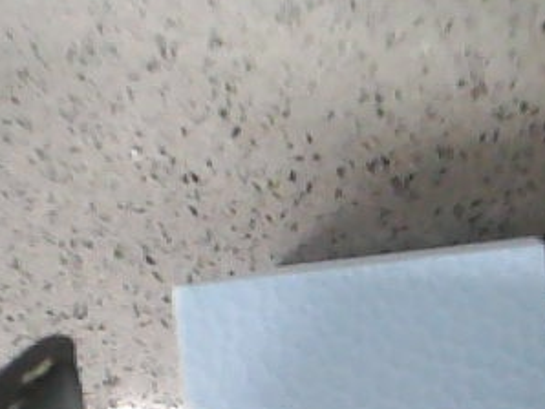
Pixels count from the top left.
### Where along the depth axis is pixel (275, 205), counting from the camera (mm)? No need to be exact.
I'd say 205 mm.

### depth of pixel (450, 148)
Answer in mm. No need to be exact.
Somewhere near 195 mm.

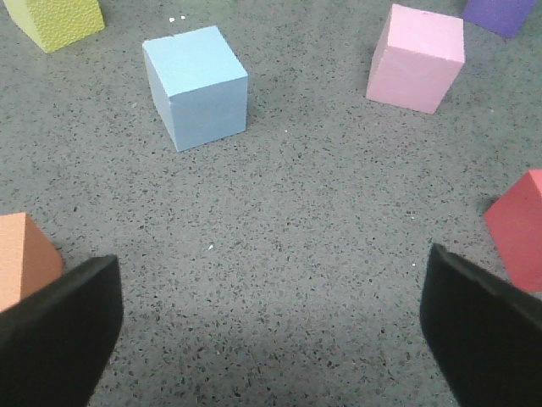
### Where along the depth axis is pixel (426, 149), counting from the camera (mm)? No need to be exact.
I'd say 352 mm.

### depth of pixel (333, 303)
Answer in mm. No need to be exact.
Somewhere near 270 mm.

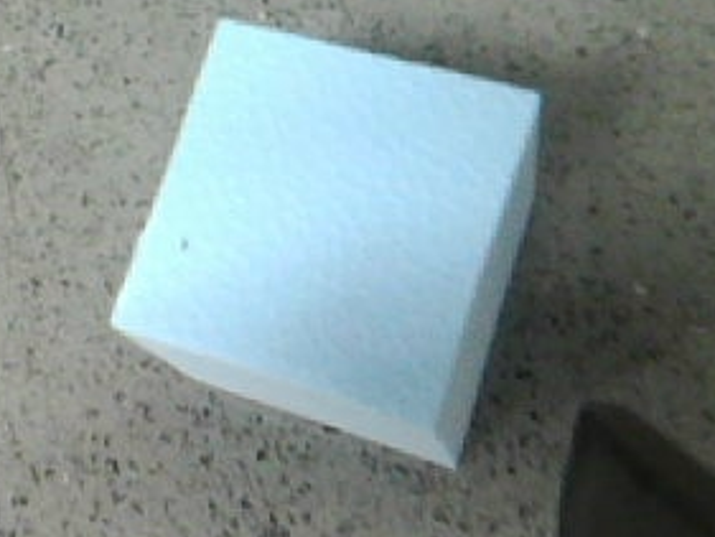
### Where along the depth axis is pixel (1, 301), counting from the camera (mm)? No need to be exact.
I'd say 282 mm.

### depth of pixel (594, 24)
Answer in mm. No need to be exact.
Somewhere near 282 mm.

